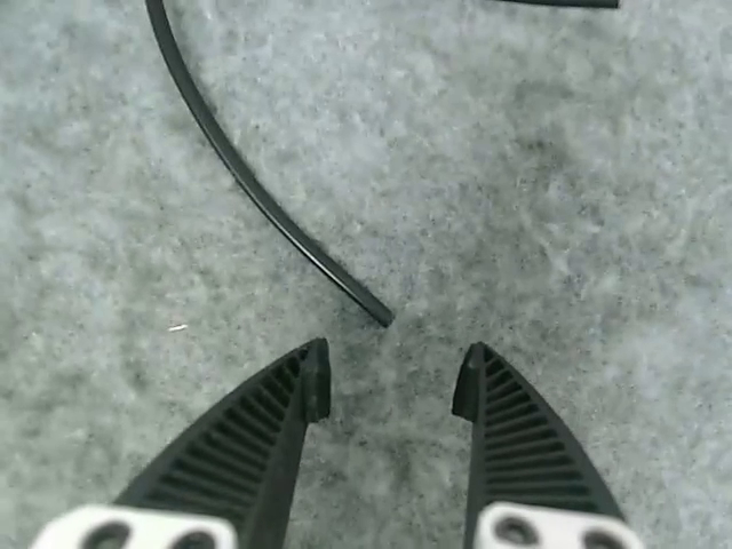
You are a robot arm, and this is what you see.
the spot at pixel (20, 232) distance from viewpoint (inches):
5.7
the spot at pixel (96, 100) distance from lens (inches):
5.9
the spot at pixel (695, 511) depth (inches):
6.4
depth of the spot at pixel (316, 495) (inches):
5.9
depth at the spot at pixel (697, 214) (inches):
6.7
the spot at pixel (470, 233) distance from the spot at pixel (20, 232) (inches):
5.1
